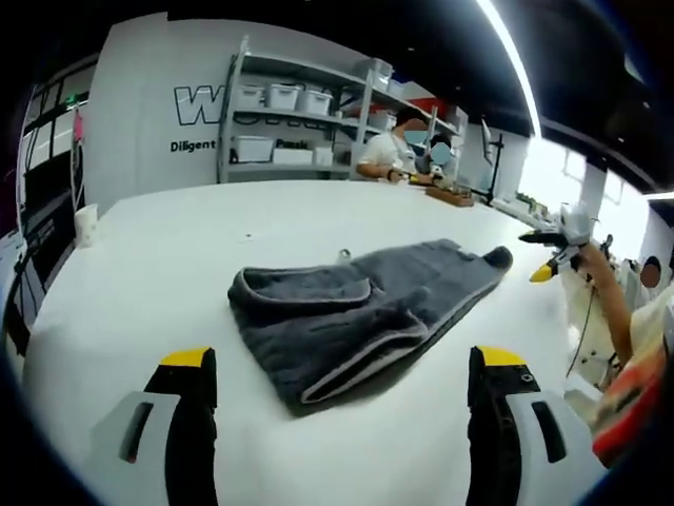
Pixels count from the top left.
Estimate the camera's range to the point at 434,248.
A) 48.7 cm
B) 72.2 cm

A) 48.7 cm

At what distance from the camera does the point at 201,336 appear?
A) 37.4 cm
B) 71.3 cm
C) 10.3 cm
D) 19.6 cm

D) 19.6 cm

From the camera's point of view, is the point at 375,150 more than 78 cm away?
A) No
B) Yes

B) Yes

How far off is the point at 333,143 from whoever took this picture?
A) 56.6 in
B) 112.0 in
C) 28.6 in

B) 112.0 in

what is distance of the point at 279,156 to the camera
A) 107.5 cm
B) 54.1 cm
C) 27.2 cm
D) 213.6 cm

D) 213.6 cm

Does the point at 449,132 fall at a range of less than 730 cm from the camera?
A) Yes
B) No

A) Yes

